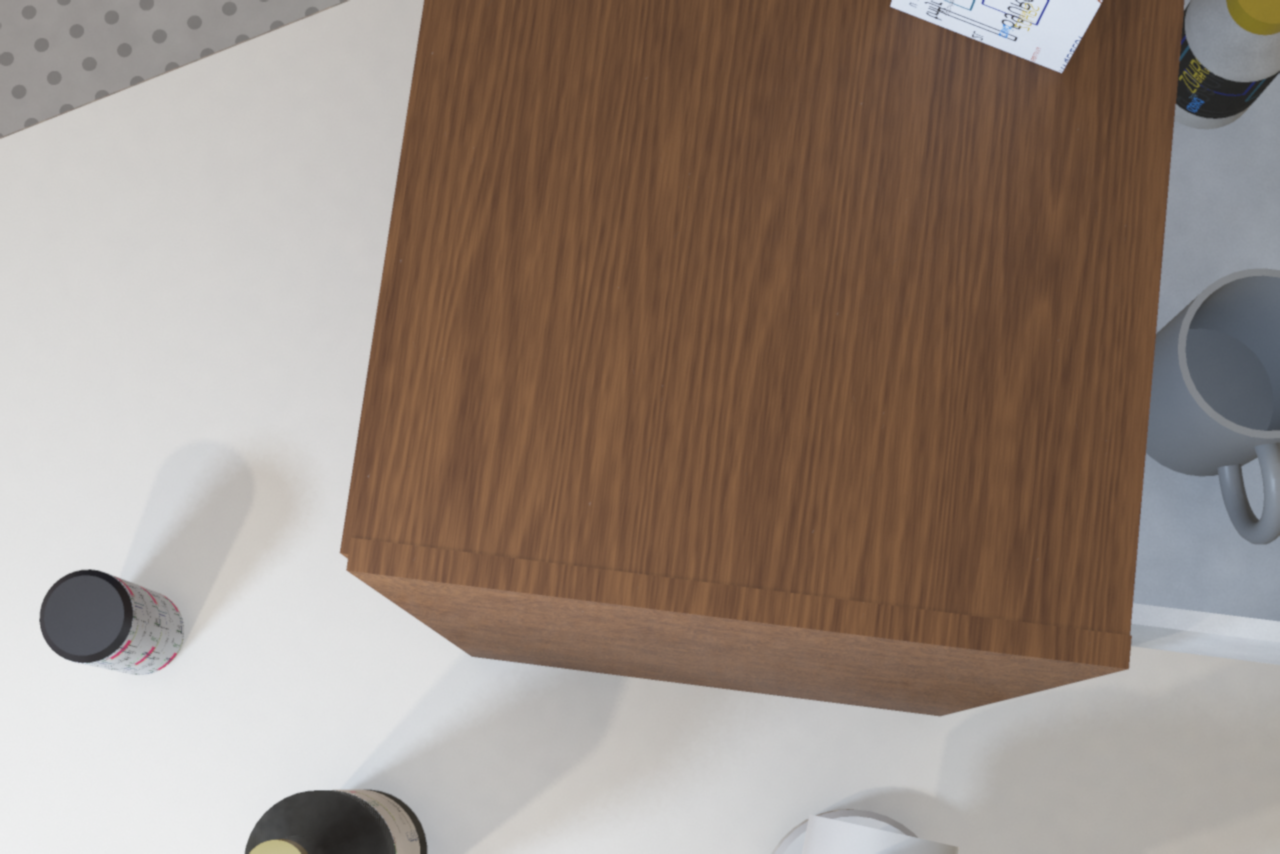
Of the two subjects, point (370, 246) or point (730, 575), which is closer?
point (730, 575)

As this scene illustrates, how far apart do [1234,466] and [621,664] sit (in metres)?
0.403

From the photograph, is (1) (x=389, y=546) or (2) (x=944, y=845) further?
(2) (x=944, y=845)

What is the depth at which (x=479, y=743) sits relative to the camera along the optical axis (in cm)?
126.6

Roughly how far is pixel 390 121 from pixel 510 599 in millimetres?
609

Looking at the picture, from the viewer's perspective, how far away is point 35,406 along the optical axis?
1305 mm

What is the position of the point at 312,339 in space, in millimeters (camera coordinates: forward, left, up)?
(1311, 210, 56)

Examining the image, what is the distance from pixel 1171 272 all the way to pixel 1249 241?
1.50 inches

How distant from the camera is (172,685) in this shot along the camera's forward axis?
1274 millimetres

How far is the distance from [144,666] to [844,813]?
0.430m

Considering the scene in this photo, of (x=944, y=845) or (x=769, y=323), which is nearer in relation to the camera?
(x=769, y=323)

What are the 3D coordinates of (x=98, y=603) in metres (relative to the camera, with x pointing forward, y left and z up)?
(1.149, 0.304, -0.099)

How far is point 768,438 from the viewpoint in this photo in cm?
77.3

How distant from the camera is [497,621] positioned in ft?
3.058

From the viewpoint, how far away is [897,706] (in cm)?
121.4

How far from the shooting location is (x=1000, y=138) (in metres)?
0.792

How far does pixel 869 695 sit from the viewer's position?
1.138 m
